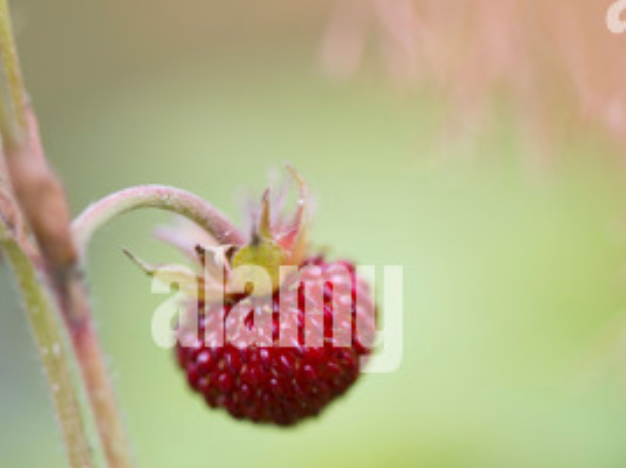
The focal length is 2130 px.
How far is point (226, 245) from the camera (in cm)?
15.2
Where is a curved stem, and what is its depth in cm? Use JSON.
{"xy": [154, 203], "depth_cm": 13.4}
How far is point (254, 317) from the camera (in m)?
0.159
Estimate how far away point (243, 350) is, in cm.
15.9
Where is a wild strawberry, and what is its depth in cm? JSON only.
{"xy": [273, 324], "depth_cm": 15.9}
